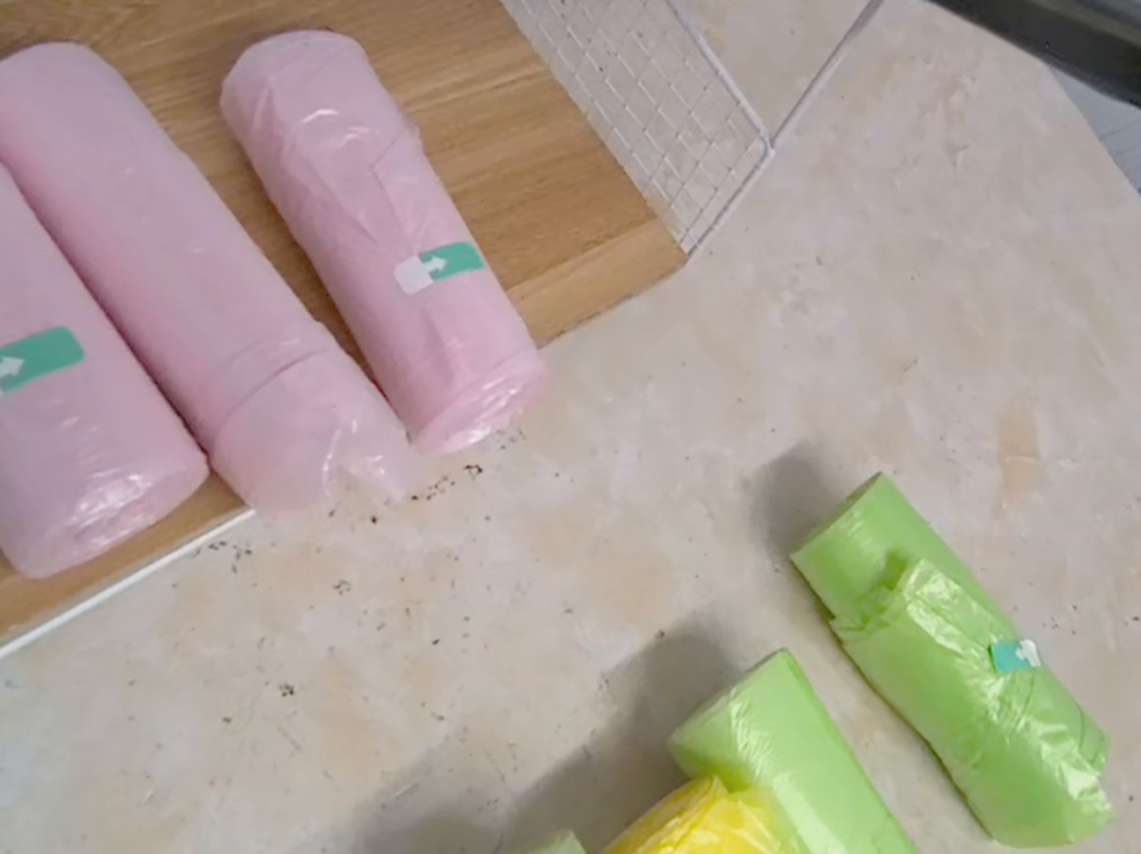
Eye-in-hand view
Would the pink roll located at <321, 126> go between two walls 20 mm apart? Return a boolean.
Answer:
false
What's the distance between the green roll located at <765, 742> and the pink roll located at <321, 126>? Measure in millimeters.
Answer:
226 mm
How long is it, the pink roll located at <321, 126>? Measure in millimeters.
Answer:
133 mm
